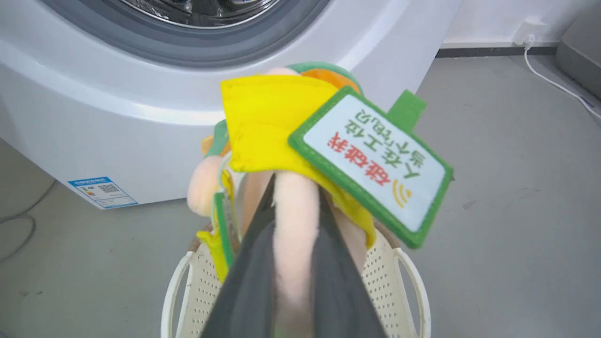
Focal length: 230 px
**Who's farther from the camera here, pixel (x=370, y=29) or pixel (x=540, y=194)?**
Pixel (x=540, y=194).

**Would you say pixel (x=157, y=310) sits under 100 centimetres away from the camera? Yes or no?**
Yes.

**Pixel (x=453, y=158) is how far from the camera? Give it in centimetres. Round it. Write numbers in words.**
Sixty-two centimetres.

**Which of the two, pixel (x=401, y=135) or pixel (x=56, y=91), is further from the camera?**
Pixel (x=56, y=91).

